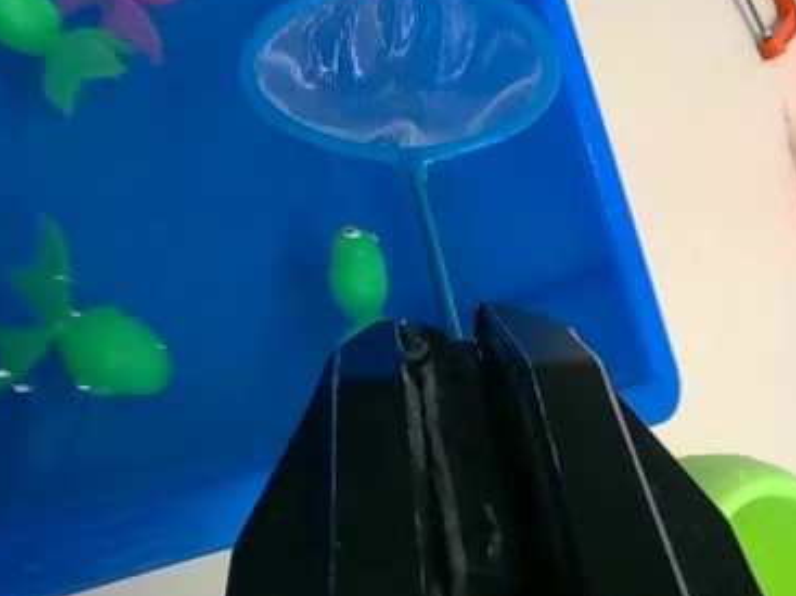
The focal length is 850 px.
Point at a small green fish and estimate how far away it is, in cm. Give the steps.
Position in the image: (356, 276)
Opposite edges: (330, 280), (387, 280)
Apparent span = 387 − 330 = 57 px
Real span ≈ 1.4 cm
Depth = focal length × real span ÷ apparent span = 850 × 1.4 ÷ 57 = 20.9 cm
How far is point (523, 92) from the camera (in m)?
0.197
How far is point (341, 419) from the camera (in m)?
0.069
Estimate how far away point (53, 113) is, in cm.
19.3
